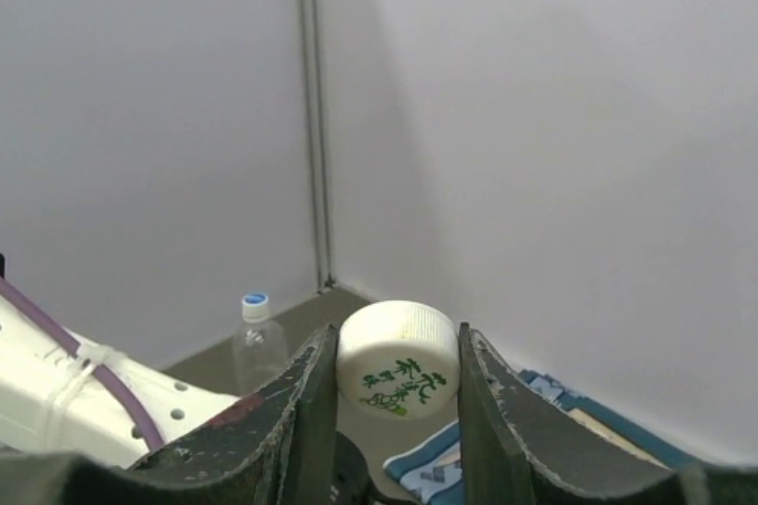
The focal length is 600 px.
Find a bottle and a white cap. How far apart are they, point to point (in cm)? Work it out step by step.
Bottle: at (258, 340), depth ~ 69.6 cm
White cap: at (397, 368), depth ~ 13.2 cm
Offset in the image plane ~ 19.3 cm
Depth offset = 69.6 - 13.2 = 56.4 cm
Total distance = sqrt(offset in the image plane**2 + depth offset**2) = sqrt(19.3**2 + 56.4**2) = 59.6 cm
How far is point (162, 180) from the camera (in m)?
0.904
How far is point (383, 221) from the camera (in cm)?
107.2
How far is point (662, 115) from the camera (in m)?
0.697
